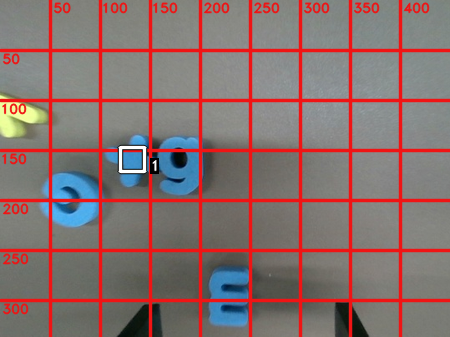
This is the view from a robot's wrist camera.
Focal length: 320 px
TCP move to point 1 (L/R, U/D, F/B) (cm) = 6.5 to the left; 7.7 up; 2.5 forward
